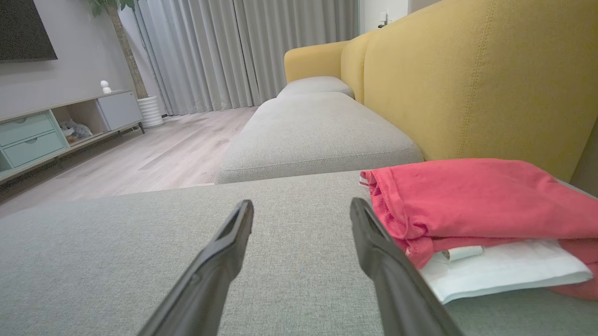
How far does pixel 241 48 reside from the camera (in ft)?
11.26

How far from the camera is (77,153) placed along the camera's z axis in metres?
2.37

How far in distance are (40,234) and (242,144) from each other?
466mm

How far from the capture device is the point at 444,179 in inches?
9.01

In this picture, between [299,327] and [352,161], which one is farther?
[352,161]

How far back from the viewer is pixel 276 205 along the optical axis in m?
0.33

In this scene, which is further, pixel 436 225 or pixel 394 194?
pixel 394 194

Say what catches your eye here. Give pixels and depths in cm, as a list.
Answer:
- garment (479,212): 18.7 cm

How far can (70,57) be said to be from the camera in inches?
92.26

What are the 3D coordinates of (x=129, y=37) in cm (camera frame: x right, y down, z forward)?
(-214.7, -165.5, 310.2)

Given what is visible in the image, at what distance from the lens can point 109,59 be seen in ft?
9.20

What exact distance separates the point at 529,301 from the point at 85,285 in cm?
40.3

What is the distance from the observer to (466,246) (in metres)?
0.18

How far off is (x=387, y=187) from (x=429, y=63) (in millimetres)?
550

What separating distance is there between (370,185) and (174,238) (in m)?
0.24

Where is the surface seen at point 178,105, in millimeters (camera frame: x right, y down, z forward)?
(-1857, -955, 3760)

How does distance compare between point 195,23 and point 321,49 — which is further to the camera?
point 195,23

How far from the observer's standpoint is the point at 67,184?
1620 millimetres
